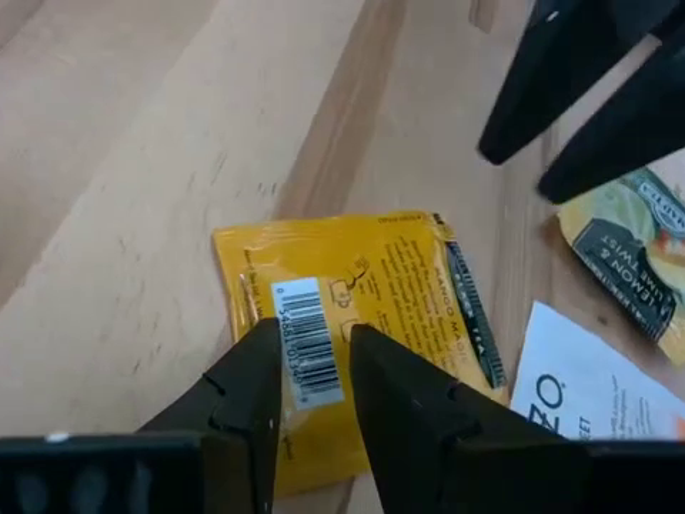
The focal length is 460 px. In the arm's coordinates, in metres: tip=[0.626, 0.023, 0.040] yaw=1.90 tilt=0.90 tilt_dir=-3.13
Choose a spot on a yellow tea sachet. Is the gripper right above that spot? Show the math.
Yellow tea sachet: pixel (390, 286)
Going straight down, the gripper lands at: (314, 346)
Gap right in the picture ≈ 0.021 m
Gap up in the picture ≈ 0.018 m
Picture right, in the arm's axes = (cos(yaw), sin(yaw)) = (cos(1.90), sin(1.90)) = (-0.323, 0.946)
Picture up, in the arm's axes = (-sin(yaw), cos(yaw)) = (-0.946, -0.323)
Move = gap right · picture right + gap up · picture up = 0.021 · (-0.323, 0.946) + 0.018 · (-0.946, -0.323) = (-0.024, 0.014) m
Goal = tip + move = (0.626, 0.023) + (-0.024, 0.014) = (0.602, 0.037) m
Distance to move = √((-0.024)² + 0.014²) = 0.028 m
Lined up (within 0.02 m)? 0.028 ≥ 0.02, so no
